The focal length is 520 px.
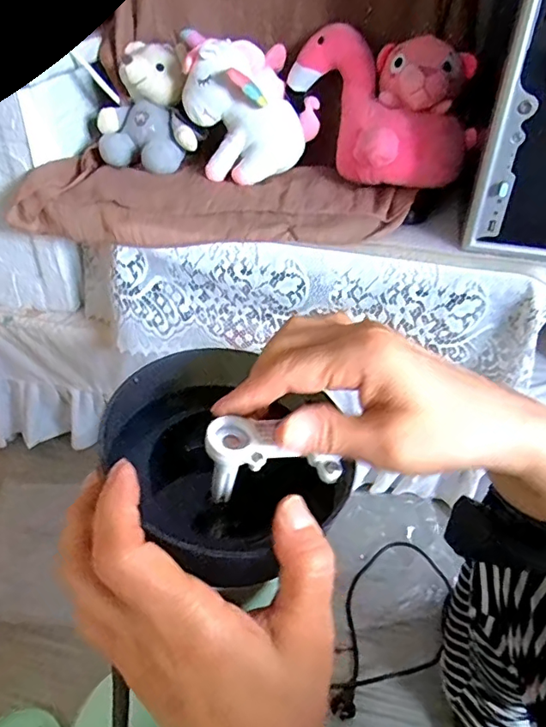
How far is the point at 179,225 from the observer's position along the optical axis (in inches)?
28.51

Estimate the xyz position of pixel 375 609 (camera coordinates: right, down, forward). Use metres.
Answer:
(0.166, 0.400, 0.839)

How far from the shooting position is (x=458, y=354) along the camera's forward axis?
0.749 metres

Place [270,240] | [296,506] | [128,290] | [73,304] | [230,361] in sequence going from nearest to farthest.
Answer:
1. [296,506]
2. [230,361]
3. [270,240]
4. [128,290]
5. [73,304]

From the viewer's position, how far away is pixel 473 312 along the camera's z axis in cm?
69.2

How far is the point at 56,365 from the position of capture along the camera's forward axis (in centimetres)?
98.1

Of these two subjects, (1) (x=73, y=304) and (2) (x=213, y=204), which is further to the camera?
(1) (x=73, y=304)

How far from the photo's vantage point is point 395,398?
0.729 feet

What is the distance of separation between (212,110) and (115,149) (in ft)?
0.588

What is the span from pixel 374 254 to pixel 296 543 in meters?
0.537

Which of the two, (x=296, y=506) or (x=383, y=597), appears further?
(x=383, y=597)

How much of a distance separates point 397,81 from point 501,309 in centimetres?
33.8

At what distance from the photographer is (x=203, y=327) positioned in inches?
31.89

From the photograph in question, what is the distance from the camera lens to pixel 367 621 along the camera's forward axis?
2.714ft

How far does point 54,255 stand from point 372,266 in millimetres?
545

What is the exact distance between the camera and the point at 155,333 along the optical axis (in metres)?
0.820

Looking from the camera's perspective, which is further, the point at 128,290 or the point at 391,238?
the point at 128,290

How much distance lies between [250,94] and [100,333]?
17.96 inches

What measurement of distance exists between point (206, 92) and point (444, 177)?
35.5cm

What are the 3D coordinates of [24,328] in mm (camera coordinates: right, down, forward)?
(-450, -63, 938)

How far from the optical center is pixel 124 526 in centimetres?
18.5

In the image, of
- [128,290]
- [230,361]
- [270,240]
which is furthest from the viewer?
[128,290]

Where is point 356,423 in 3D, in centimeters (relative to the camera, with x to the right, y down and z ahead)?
(3.7, 2.7, 23.1)
